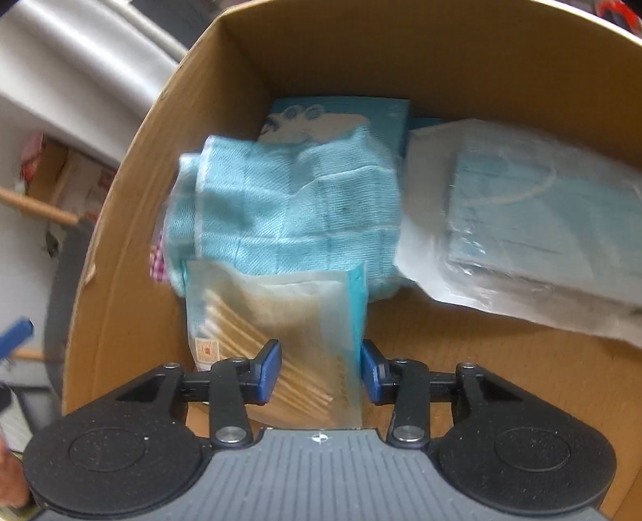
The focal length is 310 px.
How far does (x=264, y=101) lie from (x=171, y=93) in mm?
83

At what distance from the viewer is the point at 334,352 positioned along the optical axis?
14.5 cm

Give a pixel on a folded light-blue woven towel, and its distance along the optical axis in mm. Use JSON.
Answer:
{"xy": [290, 216], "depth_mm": 175}

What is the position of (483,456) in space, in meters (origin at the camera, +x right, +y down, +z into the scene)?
(0.036, 0.042, 0.049)

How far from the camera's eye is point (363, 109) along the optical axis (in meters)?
0.194

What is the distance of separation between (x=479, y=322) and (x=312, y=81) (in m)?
0.199

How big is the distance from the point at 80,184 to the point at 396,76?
1260 mm

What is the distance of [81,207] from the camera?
0.928m

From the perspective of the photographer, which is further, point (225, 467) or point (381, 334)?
point (381, 334)

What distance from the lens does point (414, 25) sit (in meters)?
0.123

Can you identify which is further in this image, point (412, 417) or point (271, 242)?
point (271, 242)

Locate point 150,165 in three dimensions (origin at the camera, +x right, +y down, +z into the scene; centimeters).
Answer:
(-9.5, -5.5, 14.6)

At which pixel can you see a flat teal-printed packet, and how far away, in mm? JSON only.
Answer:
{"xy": [343, 114], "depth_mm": 199}

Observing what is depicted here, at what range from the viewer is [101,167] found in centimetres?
98.2

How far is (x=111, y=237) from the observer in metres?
0.135

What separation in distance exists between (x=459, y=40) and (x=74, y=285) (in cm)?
65.8

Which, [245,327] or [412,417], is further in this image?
[245,327]

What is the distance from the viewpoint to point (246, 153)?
0.179m

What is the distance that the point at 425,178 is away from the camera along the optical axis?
18.1cm
